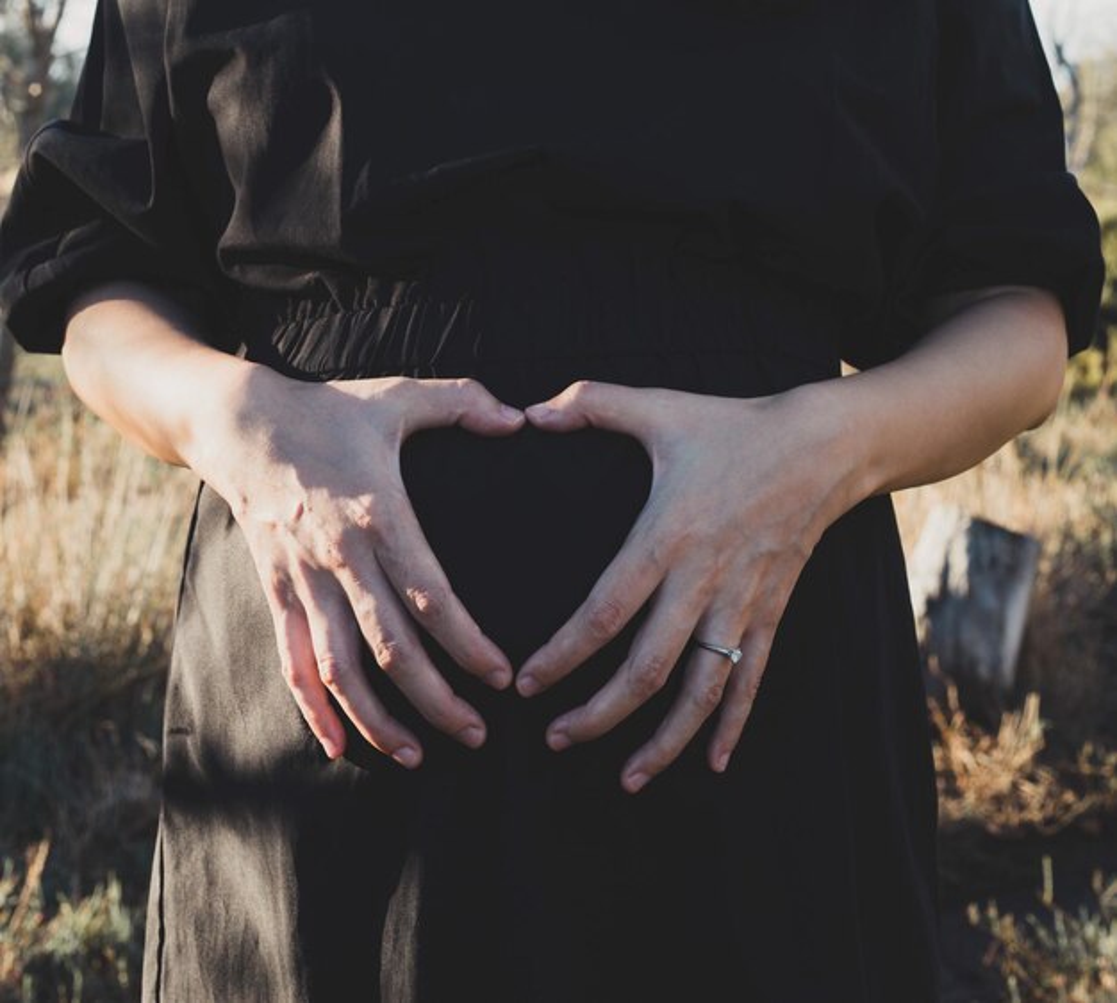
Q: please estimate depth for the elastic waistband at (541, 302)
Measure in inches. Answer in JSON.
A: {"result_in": 32.4}
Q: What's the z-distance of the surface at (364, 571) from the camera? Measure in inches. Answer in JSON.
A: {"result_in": 30.5}
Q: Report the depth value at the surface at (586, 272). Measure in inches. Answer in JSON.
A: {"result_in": 32.6}
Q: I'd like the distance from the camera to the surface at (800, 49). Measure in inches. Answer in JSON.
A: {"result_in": 33.2}
